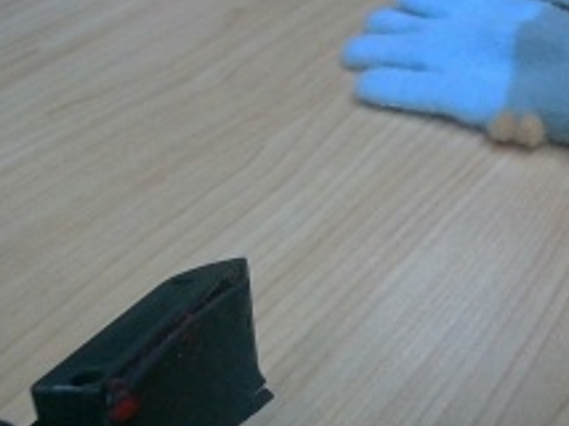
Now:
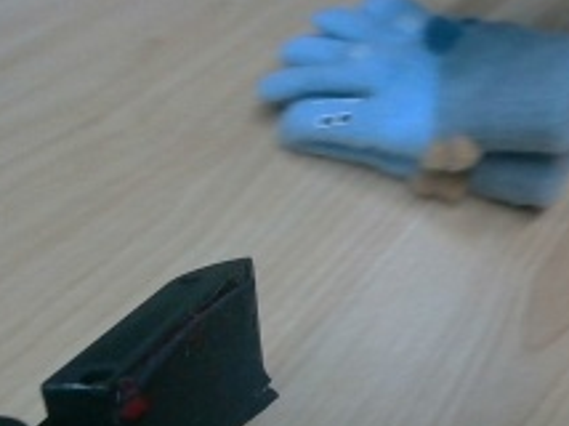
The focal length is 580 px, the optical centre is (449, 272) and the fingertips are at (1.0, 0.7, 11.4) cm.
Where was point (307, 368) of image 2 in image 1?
[390, 300]
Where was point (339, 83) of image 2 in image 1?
[411, 58]
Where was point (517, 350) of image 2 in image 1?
out of view
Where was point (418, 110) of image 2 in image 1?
[490, 83]
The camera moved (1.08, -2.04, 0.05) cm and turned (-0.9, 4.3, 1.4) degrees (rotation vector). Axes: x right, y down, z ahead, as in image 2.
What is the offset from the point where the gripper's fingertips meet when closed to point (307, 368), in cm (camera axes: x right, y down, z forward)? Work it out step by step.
In image 1: (390, 300)
Lens distortion: small
Without the rotation = (390, 300) rotated by (0.9, -4.3, -1.4) degrees = (346, 293)
Disparity in y = 293 - 368 = -75 px
Pixels from centre = 293 - 272 = 21 px
Depth = (focal length * move down - pixels from centre * move ahead) / disparity = (580 * (-2.04) - 21 * 0.05) / (-75) = (-1183.2 - 1.05) / (-75) = -1184.25 / (-75) = 15.8 cm
Right of the camera = (x - centre x) * depth / focal length = (307 - 449) * 15.8 / 580 = -3.9 cm
Down from the camera = (y - centre y) * depth / focal length = (368 - 272) * 15.8 / 580 = 2.6 cm
From the fingertips = (right, down, depth) - fingertips = (-3.9, 2.6, 15.8) - (1.0, 0.7, 11.4) = (-4.9, 1.9, 4.4) cm
Is that point where the fingertips would close? no
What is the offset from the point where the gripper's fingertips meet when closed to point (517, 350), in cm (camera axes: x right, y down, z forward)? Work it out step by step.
In image 1: out of view, so can't triangulate
Estimated depth ~ 15.5 cm
Right of the camera = (x - centre x) * depth / focal length = (517 - 449) * 15.5 / 580 = 1.8 cm
Down from the camera = (y - centre y) * depth / focal length = (350 - 272) * 15.5 / 580 = 2.1 cm
From the fingertips = (right, down, depth) - fingertips = (1.8, 2.1, 15.5) - (1.0, 0.7, 11.4) = (0.8, 1.4, 4.1) cm
Is that point where the fingertips would close? no
